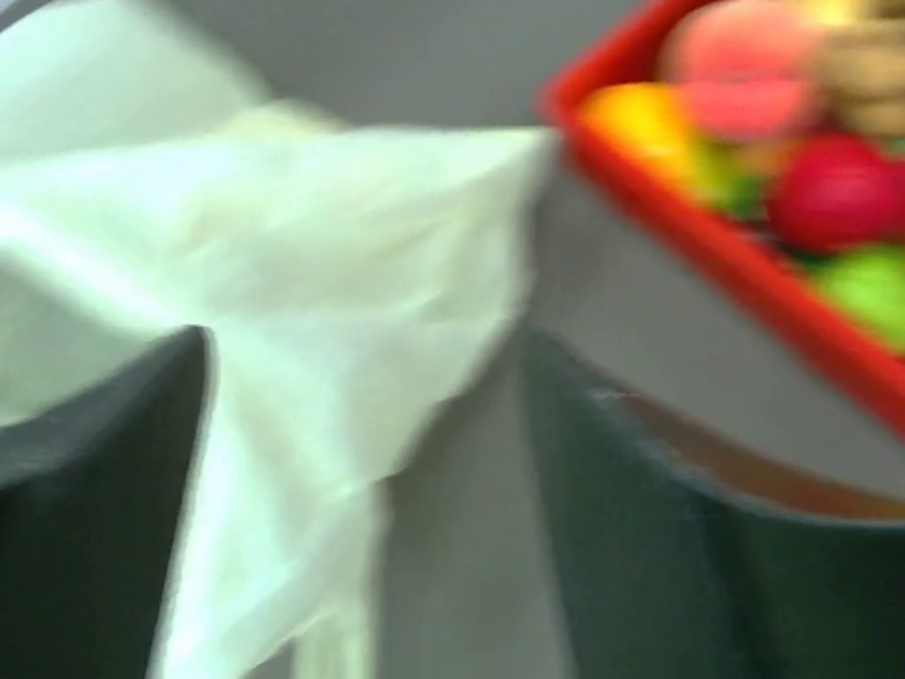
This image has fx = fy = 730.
What's the left-right separation from the fingertips to the red tray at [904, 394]?
a: 26.2 centimeters to the right b: 26.2 centimeters to the left
a

Measured only along the gripper's pointing direction, how far away from the fingertips is the red tray?
a: 9.0 centimeters b: 14.1 centimeters
a

What direction, left or right, puts the gripper in line with the round green dark-marked fruit at [883, 288]?
a: right b: left
a

Determine the axial distance between the fingertips and the round green dark-marked fruit at [883, 288].
a: 14.6 centimeters b: 1.9 centimeters c: 7.5 centimeters d: 3.8 centimeters
a

